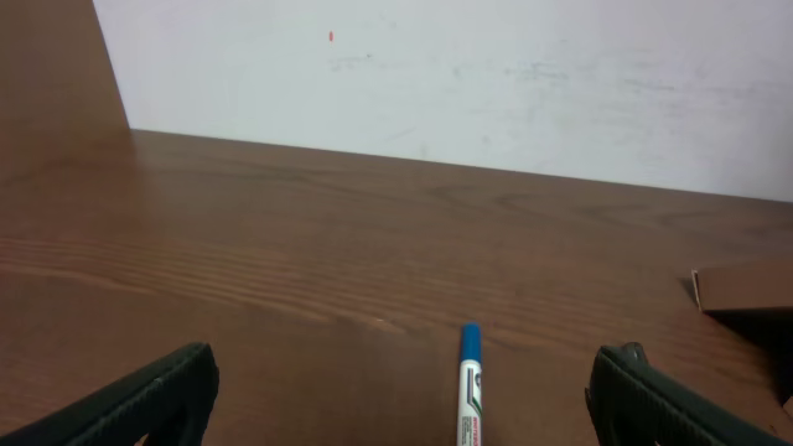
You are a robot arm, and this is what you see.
Input: How far does the hand have to reach forward to get level with the blue-and-white marker? Answer in a sentence.
Output: The approach depth from the fingertips to the blue-and-white marker is about 10.5cm.
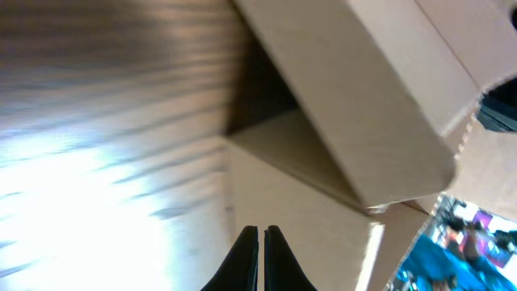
Input: How far does the hand have to reach forward to get level with the box at (293, 193)? Answer in a sentence.
Output: The approach depth from the fingertips to the box at (293, 193) is about 4.8cm.
